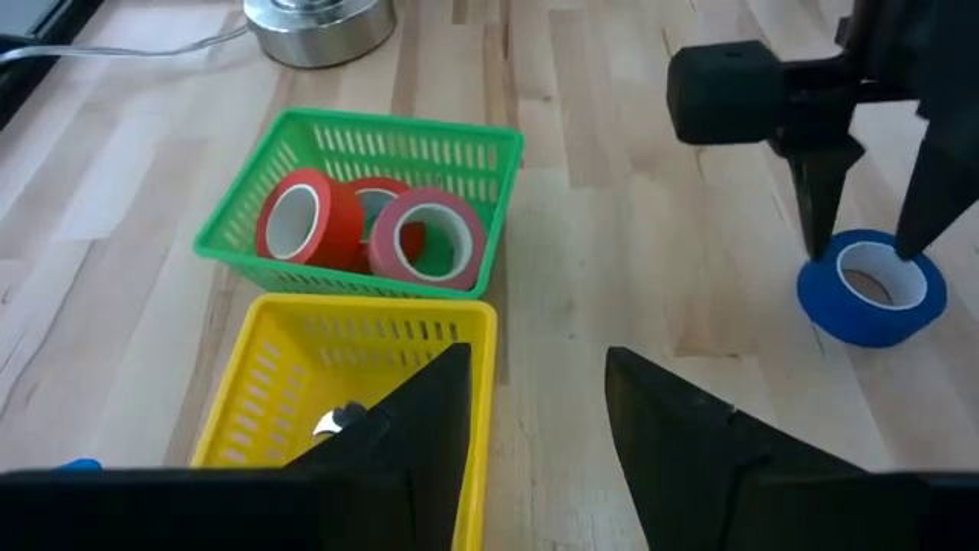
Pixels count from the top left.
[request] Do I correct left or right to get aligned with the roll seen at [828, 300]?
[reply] Right
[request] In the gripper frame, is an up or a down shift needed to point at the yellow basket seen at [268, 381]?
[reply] Down
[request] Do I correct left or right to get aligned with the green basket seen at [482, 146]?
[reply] Left
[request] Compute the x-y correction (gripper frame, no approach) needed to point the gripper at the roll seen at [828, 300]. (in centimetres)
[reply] Right: 16.5 centimetres, down: 4.3 centimetres
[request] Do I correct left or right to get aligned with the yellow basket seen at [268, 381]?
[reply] Left
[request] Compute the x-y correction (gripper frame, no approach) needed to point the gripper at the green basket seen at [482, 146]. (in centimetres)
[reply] Left: 1.7 centimetres, up: 3.0 centimetres
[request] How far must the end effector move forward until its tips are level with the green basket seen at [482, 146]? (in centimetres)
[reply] 19.8 centimetres
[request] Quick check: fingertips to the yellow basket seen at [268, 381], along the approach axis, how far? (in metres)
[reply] 0.103 metres
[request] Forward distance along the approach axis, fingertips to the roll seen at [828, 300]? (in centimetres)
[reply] 14.3 centimetres
